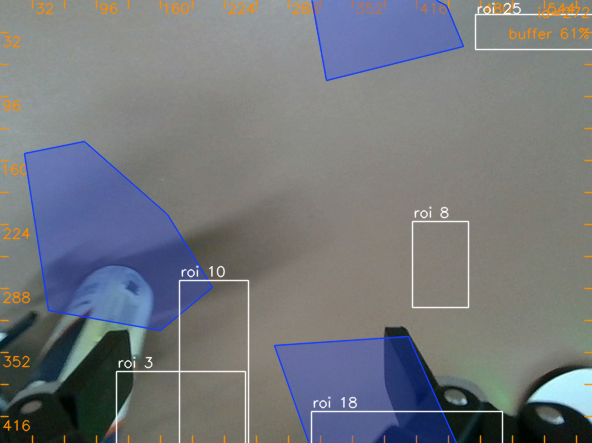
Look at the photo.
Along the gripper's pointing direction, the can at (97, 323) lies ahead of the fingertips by 18.5 cm.
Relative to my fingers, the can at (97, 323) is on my left.
